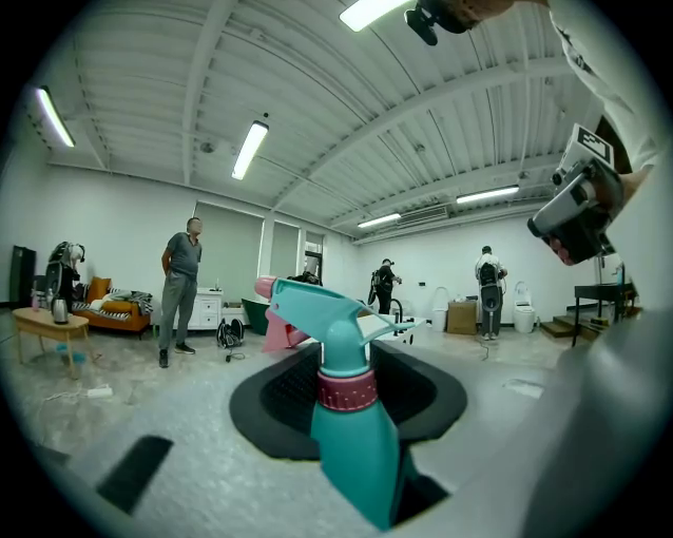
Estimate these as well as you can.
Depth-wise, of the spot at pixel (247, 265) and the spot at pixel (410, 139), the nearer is the spot at pixel (410, 139).
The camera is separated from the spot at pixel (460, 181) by 2.12m.
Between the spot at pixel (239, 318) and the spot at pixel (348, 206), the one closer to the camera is the spot at pixel (239, 318).
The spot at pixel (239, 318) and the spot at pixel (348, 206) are 3.49m apart.
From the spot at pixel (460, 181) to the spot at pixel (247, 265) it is 4.56m.
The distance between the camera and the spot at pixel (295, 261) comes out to 4.15m.
